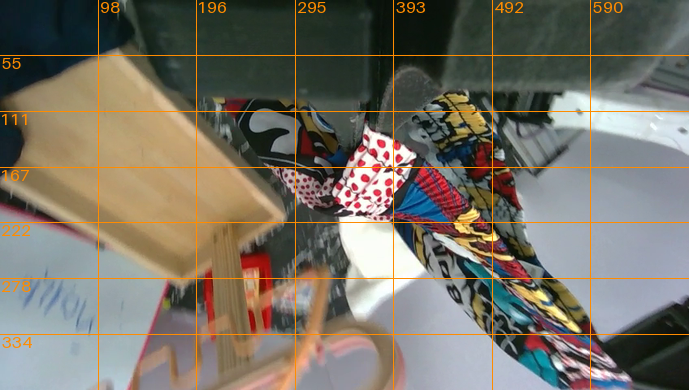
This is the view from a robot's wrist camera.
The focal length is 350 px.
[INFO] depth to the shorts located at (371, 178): 12.8cm
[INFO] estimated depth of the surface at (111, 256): 57.4cm
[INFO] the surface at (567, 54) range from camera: 3.1cm
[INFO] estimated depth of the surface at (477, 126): 21.9cm
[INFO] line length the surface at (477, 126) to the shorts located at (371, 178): 12.2cm
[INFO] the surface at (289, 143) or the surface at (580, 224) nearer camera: the surface at (289, 143)
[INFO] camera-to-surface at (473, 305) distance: 30.7cm
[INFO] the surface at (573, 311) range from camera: 18.7cm
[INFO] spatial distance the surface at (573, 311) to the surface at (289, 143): 17.4cm
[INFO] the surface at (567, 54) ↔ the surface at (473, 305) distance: 31.2cm
